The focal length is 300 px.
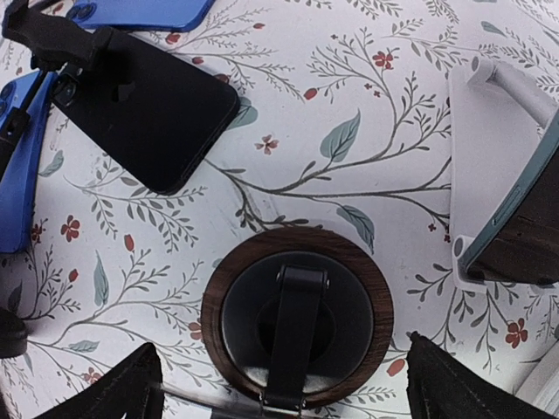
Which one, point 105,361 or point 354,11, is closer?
point 105,361

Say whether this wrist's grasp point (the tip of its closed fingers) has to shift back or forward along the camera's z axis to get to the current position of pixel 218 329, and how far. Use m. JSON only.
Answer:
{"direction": "forward", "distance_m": 0.037}

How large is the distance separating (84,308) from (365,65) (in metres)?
0.222

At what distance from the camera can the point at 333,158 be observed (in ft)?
0.486

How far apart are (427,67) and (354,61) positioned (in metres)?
0.047

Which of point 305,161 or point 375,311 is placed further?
point 305,161

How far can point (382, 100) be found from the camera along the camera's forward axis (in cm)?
15.1

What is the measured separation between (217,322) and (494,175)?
16.7 centimetres

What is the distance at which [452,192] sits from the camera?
0.138m

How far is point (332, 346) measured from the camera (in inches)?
4.88

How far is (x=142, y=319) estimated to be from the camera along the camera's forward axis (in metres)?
0.143

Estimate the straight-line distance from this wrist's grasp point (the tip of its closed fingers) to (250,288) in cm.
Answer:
4.3

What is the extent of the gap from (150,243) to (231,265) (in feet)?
0.160

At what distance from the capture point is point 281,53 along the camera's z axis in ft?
0.523

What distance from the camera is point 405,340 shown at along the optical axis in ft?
0.434

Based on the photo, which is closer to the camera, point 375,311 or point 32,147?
point 375,311

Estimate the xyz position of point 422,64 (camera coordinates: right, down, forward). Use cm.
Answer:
(8.6, -8.8, 15.3)

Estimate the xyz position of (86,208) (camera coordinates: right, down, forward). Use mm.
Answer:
(-119, 0, 155)

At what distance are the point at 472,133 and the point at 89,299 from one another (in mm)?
243

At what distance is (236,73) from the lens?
0.159m

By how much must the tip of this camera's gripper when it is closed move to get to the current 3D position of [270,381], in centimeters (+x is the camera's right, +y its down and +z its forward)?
(-0.6, 2.0, 1.6)

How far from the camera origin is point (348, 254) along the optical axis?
0.133 m

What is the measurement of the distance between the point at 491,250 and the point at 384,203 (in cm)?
5.9

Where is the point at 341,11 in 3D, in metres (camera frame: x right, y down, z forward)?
(0.039, -0.128, 0.162)

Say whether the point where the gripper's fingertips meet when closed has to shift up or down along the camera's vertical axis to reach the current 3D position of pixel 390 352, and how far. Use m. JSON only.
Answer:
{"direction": "down", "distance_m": 0.021}
